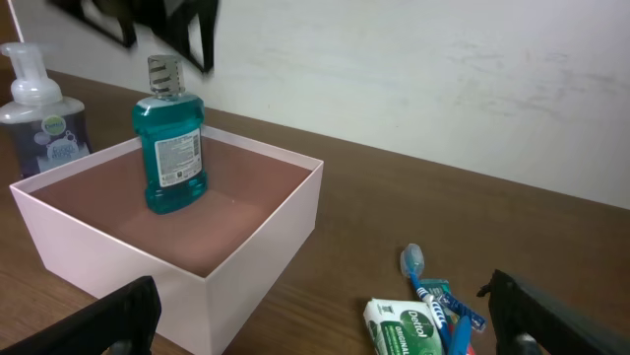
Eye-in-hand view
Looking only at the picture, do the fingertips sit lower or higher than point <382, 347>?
higher

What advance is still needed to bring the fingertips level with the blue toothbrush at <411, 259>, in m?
approximately 0.193 m

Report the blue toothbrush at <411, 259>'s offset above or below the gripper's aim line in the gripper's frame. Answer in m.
down 0.144 m

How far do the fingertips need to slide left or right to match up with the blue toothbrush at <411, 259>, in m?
right 0.102 m

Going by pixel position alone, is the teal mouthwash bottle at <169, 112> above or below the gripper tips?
above

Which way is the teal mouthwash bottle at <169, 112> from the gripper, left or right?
left

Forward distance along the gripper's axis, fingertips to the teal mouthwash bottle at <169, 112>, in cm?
approximately 24.9 cm

